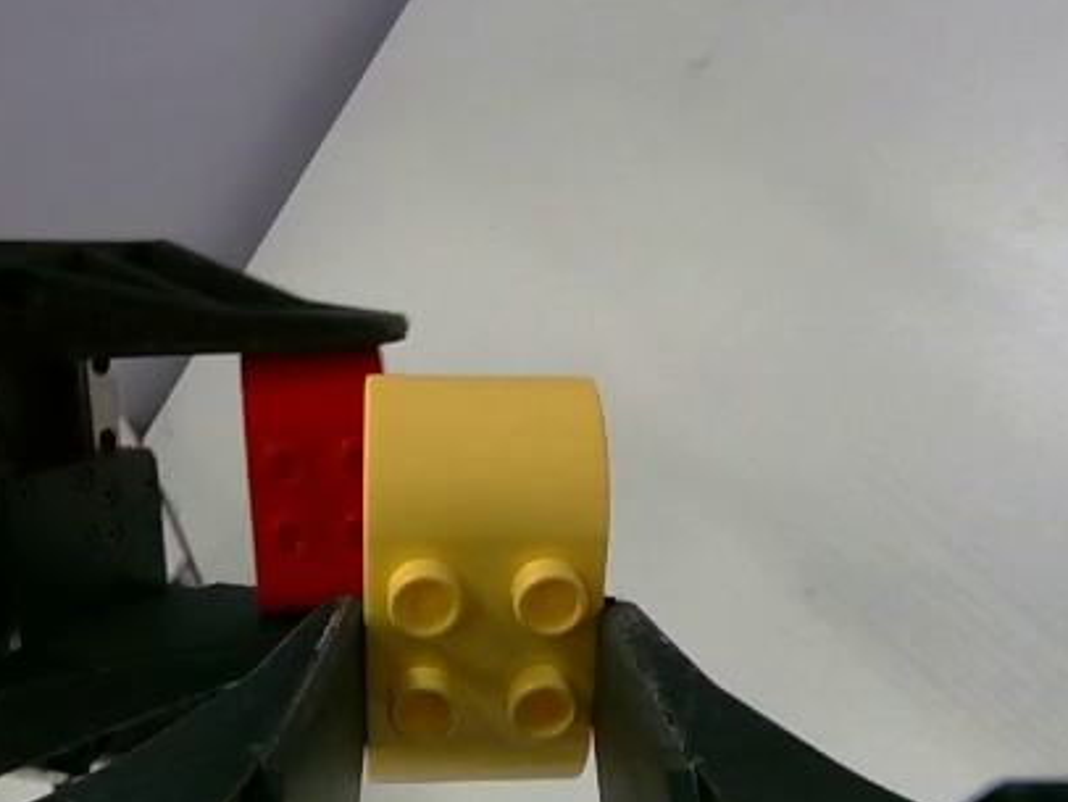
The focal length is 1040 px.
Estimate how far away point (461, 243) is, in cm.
58.1
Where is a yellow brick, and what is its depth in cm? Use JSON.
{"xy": [485, 466], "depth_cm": 13.5}
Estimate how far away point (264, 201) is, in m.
0.780
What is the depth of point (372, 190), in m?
0.665
